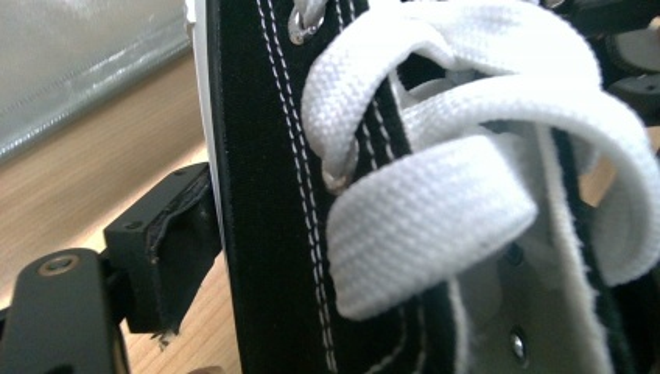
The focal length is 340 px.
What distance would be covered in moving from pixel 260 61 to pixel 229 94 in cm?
1.1

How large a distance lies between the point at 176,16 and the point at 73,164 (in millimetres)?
116

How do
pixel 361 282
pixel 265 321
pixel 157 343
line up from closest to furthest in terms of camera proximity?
pixel 361 282 → pixel 265 321 → pixel 157 343

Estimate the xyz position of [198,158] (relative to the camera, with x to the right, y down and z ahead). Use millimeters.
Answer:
(-79, -18, 204)

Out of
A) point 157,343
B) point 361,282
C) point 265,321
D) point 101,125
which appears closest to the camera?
point 361,282

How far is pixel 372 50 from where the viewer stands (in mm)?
57

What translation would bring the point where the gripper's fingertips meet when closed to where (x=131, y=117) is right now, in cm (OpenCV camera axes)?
(-12.4, -3.7, 9.4)

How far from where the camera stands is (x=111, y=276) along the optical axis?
69 mm

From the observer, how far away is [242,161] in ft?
0.268

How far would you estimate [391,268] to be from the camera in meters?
0.052

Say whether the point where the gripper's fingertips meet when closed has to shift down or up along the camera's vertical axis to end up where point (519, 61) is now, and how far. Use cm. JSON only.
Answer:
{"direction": "up", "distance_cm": 1.6}

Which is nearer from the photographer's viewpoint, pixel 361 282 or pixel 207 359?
pixel 361 282

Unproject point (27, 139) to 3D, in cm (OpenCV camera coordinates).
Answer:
(-16.5, -2.6, 18.2)

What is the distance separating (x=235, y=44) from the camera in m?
0.078

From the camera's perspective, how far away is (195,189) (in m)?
0.088

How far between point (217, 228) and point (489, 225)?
0.232 feet

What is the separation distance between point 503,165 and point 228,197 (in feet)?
0.202

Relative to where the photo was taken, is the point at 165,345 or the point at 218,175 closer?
the point at 218,175

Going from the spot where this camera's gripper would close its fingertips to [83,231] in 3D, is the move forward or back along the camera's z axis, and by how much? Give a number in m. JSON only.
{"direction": "forward", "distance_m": 0.071}

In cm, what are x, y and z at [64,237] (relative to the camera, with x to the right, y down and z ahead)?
(-14.0, 2.6, 17.6)

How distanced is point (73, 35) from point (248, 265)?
21.6cm

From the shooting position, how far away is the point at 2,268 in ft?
0.547

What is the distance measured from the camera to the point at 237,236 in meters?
0.084

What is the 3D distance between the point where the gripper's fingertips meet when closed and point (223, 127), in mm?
41

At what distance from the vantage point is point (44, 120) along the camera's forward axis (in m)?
0.187

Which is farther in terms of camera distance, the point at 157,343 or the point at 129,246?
the point at 157,343

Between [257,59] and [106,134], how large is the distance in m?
0.165
